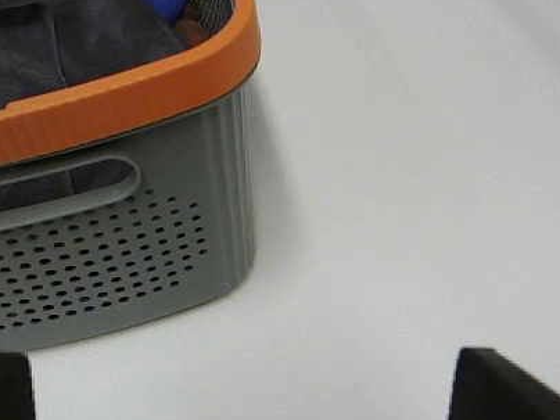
> Relative to the camera, is the surface at (x=315, y=186) nearer than the gray basket seen at (x=78, y=265)? (yes/no)
no
> what is distance of the surface at (x=136, y=90) to the camera
I need it in inches. Just the number.
11.1
> Estimate the distance that separates the surface at (x=136, y=90) and the surface at (x=315, y=186). I need it in inches. Just the number.
9.4
> I want the depth gap: how far behind the towel seen at (x=20, y=47) is the surface at (x=459, y=11) in inches? Just the number.
6.6
> Tell me how far into the scene the surface at (x=76, y=330) sits, measured from the camera. I need it in inches. Just the number.
16.0
> Ranking the surface at (x=376, y=415) and the surface at (x=6, y=60) by distance from the camera, which comes out farther?
surface at (x=6, y=60)
